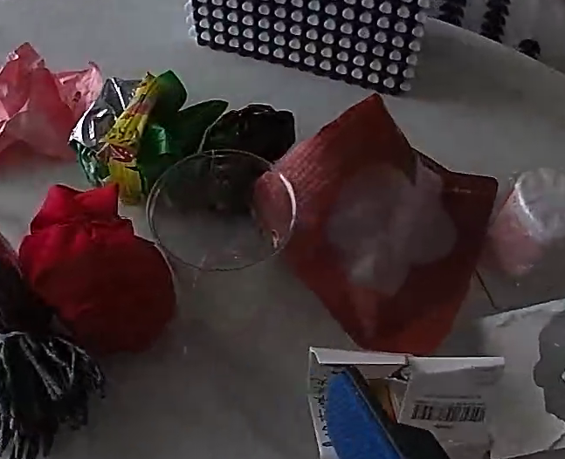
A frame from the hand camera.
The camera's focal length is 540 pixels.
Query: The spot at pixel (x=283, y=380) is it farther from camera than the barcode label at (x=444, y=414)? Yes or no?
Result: yes
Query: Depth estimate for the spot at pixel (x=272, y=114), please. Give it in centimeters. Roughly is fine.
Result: 31
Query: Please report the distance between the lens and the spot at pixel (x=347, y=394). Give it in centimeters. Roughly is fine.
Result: 11
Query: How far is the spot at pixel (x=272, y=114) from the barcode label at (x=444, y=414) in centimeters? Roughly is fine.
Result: 19
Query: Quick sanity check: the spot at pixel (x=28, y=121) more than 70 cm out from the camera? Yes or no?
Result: no
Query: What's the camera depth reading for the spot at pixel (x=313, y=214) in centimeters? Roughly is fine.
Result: 28
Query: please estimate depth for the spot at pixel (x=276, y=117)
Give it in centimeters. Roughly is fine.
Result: 32
